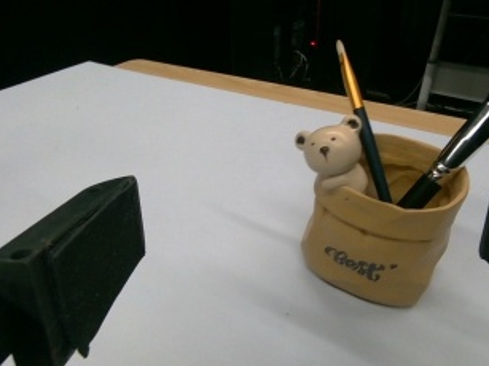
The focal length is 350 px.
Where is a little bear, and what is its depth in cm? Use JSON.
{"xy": [330, 147], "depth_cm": 16.2}
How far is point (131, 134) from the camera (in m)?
0.389
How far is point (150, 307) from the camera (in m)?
0.207
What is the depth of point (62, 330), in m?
0.060
